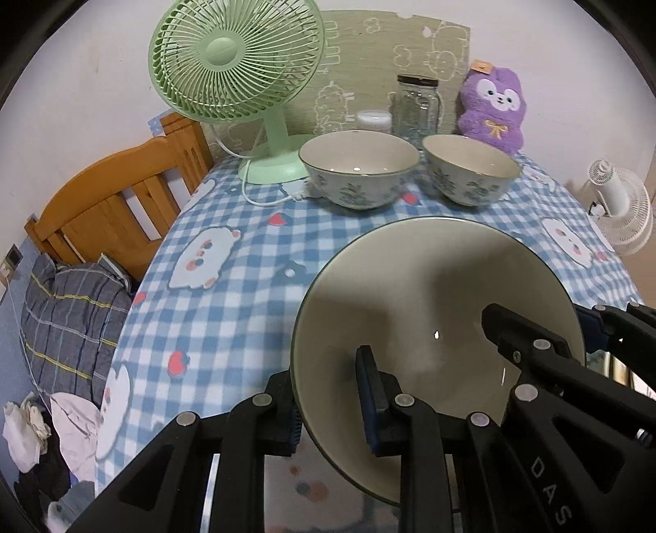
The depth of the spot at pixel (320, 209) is 29 centimetres.
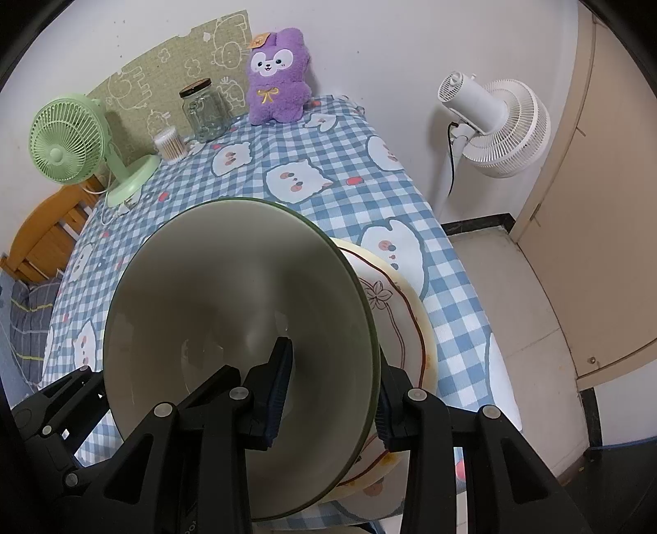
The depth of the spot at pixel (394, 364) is 15 centimetres.
